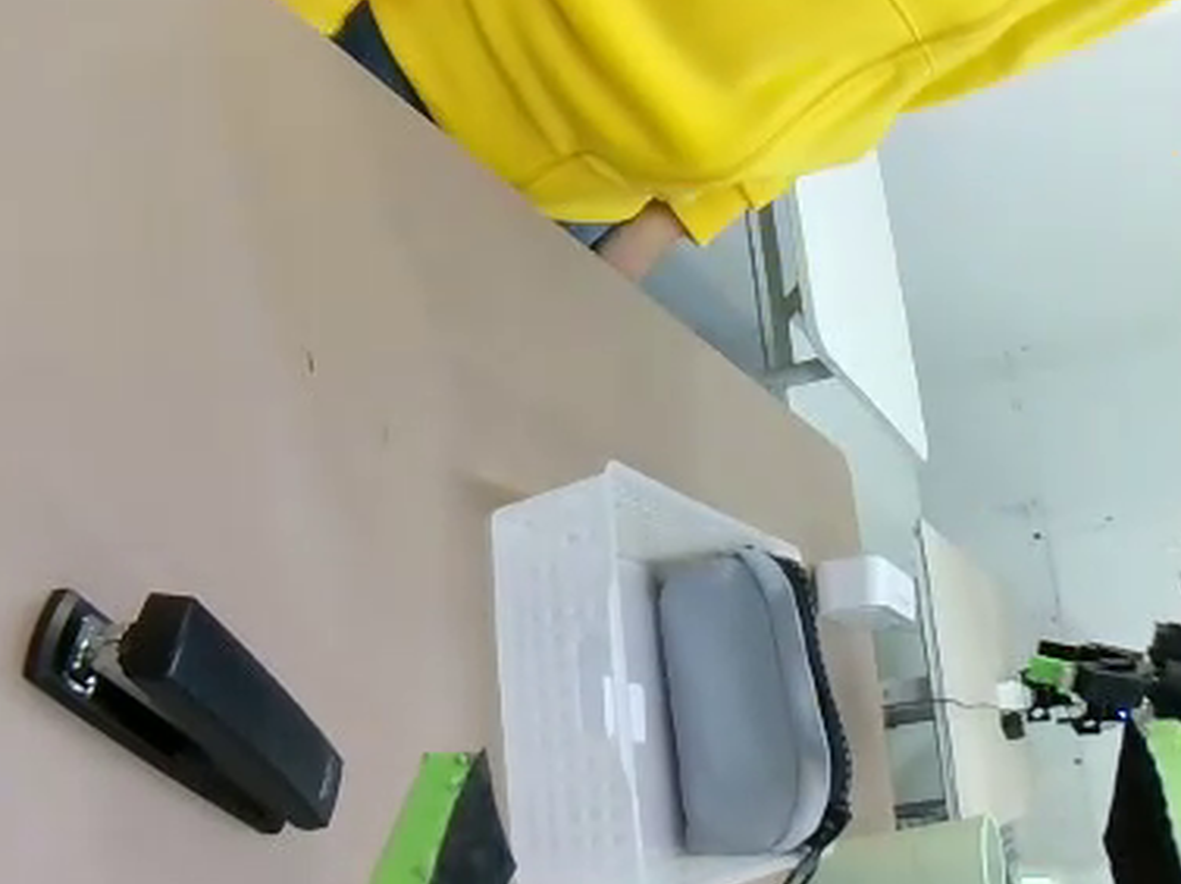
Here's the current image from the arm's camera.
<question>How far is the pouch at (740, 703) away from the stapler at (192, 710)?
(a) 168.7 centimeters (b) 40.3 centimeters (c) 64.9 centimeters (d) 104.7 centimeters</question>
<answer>(b) 40.3 centimeters</answer>
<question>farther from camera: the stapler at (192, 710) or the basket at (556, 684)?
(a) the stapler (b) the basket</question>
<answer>(b) the basket</answer>
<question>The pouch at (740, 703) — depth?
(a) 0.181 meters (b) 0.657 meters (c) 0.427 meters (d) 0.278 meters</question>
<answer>(b) 0.657 meters</answer>
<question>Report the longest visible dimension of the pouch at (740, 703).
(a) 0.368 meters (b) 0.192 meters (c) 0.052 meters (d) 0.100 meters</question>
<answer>(b) 0.192 meters</answer>
